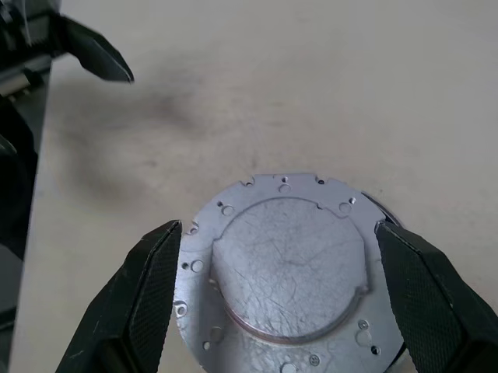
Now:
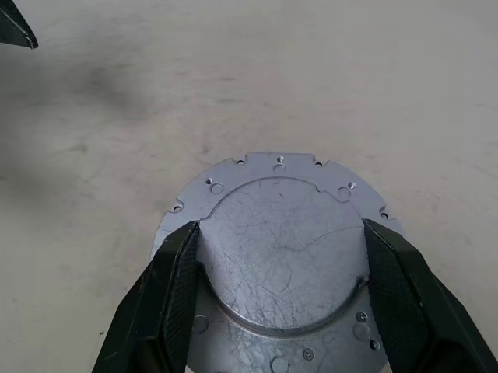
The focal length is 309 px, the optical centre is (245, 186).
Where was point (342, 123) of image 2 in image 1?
[381, 143]
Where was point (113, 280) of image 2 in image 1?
hidden
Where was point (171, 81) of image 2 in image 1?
[227, 106]
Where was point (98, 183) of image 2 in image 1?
[164, 190]
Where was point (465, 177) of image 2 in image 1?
out of view
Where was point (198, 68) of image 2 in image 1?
[251, 95]
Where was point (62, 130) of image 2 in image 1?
[137, 147]
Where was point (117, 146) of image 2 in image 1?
[180, 161]
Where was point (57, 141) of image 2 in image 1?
[133, 156]
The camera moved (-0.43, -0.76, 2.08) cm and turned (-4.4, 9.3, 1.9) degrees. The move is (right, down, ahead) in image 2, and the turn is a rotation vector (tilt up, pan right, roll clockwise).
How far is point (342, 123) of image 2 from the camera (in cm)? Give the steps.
Match in image 1: (381, 143)
Lens distortion: small
With the camera's turn undone = (381, 143) rotated by (4.4, -9.3, -1.9) degrees = (324, 118)
Disparity in x = 324 - 342 = -18 px
Pixels from centre = 324 - 245 = 79 px
Depth = (focal length * move right - pixels from centre * move ahead) / disparity = (309 * (-0.43) - 79 * 2.08) / (-18) = (-132.87 - 164.32) / (-18) = -297.19 / (-18) = 16.5 cm
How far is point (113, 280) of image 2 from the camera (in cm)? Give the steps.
Match in image 1: hidden, so can't triangulate
Estimated depth ≈ 12.5 cm
